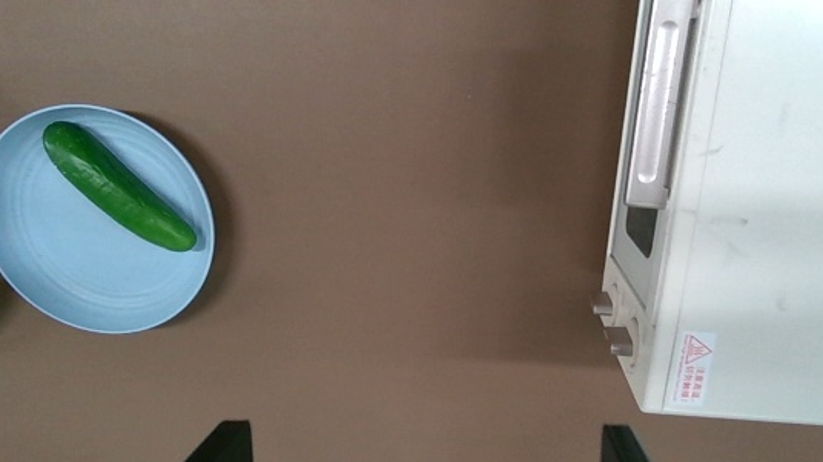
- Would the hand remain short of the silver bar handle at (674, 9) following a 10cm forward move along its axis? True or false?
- true
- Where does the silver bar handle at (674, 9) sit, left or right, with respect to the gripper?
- That's right.
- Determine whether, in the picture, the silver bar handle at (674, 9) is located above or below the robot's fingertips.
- The silver bar handle at (674, 9) appears above the robot's fingertips in the picture.
